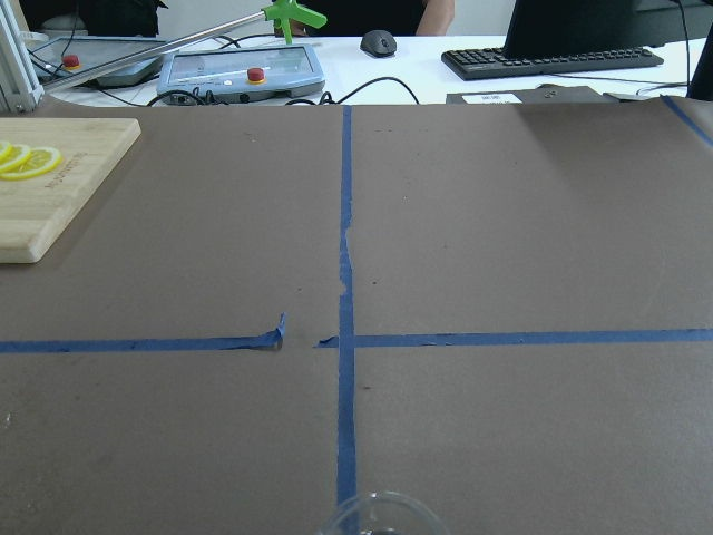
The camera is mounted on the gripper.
<question>What's the range from the camera to the spot at (179, 426) in cm? Roughly is fine.</question>
<answer>Roughly 28 cm</answer>
<question>Which is closest to the camera between the spot at (178, 74) and the spot at (652, 297)?</question>
<answer>The spot at (652, 297)</answer>
<question>Which one is closer to the lens, the spot at (677, 203) or the spot at (79, 108), in this image?</question>
<answer>The spot at (677, 203)</answer>
<question>Is distance camera to the spot at (520, 138) smaller than 90 cm?</question>
<answer>Yes</answer>
<question>The spot at (5, 86) is how far from the camera in cm? Roughly is fine.</question>
<answer>Roughly 59 cm</answer>
<question>Compute the norm of the vector from the spot at (178, 74) to the spot at (179, 426). [cm] Roughly is fine.</question>
<answer>Roughly 83 cm</answer>
